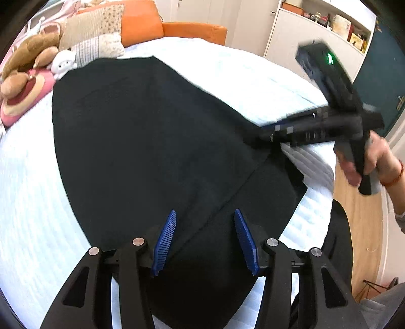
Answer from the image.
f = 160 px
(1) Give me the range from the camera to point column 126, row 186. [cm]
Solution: I'd estimate 15.5 cm.
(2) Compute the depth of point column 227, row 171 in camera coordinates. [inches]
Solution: Maybe 6.8 in.
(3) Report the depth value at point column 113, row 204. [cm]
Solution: 14.4 cm.
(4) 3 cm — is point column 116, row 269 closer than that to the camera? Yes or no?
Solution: No.
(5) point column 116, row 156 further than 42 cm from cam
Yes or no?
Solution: No.
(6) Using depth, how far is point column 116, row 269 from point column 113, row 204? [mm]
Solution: Somewhere around 95 mm.
